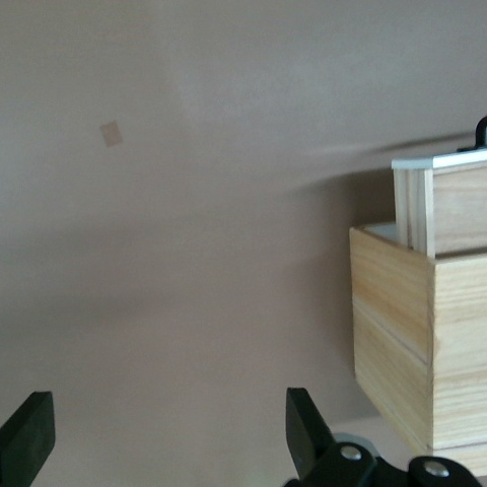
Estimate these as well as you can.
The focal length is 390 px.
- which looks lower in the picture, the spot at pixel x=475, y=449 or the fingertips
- the spot at pixel x=475, y=449
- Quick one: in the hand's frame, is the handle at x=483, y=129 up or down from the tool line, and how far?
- 160 mm up
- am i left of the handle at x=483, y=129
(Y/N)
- Y
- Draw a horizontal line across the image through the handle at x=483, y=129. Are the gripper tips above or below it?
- below
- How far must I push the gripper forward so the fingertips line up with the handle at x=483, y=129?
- 239 mm
